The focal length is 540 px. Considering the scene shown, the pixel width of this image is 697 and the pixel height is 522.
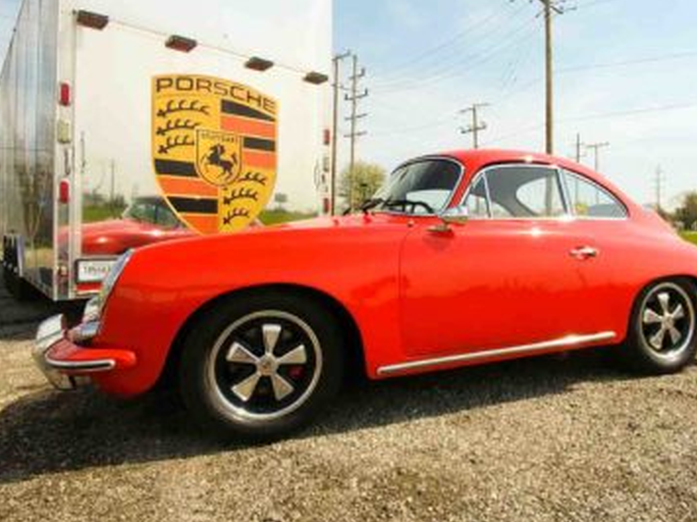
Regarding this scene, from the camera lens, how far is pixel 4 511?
89.4 inches

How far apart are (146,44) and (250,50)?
1.00m

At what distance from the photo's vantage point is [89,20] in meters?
4.60

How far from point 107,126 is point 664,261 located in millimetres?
4602

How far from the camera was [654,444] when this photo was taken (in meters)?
2.53

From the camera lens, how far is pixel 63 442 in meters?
2.89

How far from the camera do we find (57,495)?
238 cm

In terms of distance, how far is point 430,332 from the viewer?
2.99 meters

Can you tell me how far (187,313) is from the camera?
265 centimetres

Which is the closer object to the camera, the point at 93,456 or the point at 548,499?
the point at 548,499

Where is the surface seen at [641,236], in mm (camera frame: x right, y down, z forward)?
(2113, -178, 3665)

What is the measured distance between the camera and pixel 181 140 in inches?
199

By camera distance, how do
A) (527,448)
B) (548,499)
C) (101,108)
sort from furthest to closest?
(101,108), (527,448), (548,499)

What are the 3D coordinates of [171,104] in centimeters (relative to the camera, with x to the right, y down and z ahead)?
(-160, -145, 499)

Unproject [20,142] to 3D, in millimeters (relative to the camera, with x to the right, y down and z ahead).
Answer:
(-3823, -1426, 6610)

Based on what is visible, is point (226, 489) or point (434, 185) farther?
point (434, 185)

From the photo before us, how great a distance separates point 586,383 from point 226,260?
2.44 meters

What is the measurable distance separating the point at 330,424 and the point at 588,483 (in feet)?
4.39

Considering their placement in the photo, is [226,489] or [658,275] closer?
[226,489]

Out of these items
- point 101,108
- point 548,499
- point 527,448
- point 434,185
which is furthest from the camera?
point 101,108

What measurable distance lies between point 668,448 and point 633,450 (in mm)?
173

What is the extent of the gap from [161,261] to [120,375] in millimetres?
557

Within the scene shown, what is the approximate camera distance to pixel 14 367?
434 centimetres
